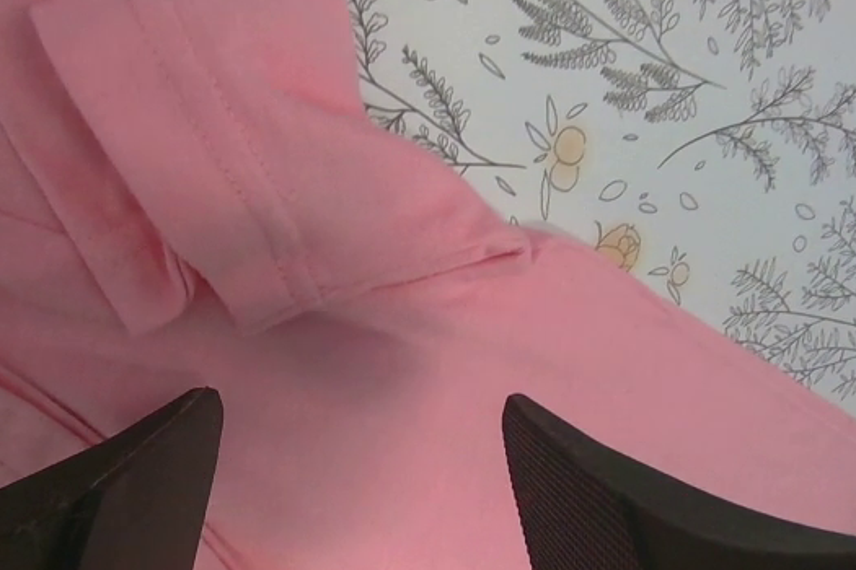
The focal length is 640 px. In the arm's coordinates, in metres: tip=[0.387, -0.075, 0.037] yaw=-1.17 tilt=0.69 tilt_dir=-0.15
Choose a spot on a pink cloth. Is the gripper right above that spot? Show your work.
Pink cloth: at (134, 197)
Where the gripper would land: (325, 376)
Offset right in the image ≈ -0.044 m
Offset up in the image ≈ 0.048 m
Image right, in the arm's axes = (cos(yaw), sin(yaw)) = (cos(-1.17), sin(-1.17)) = (0.390, -0.921)
Image up, in the arm's axes = (-sin(yaw), cos(yaw)) = (0.921, 0.390)
Move = offset right · image right + offset up · image up = -0.044 · (0.390, -0.921) + 0.048 · (0.921, 0.390) = (0.027, 0.059) m
New position = tip + move = (0.387, -0.075) + (0.027, 0.059) = (0.414, -0.016) m
Length of the move = √(0.027² + 0.059²) = 0.065 m
Lined up (within 0.02 m)? 0.065 ≥ 0.02, so no
